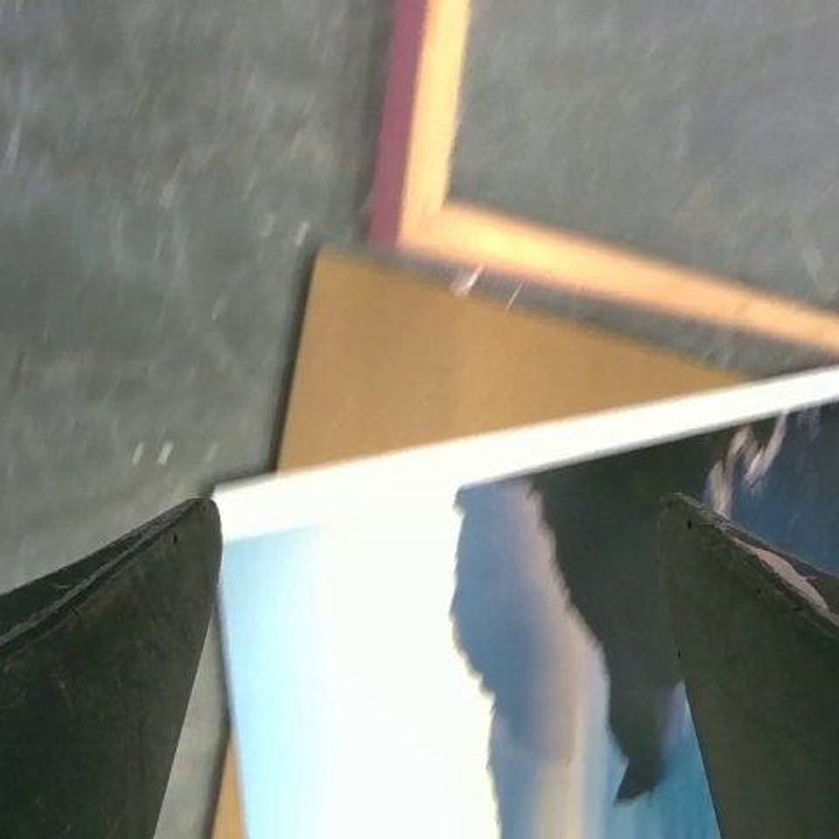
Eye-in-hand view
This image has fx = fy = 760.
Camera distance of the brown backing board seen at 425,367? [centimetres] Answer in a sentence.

That's 25.9 centimeters.

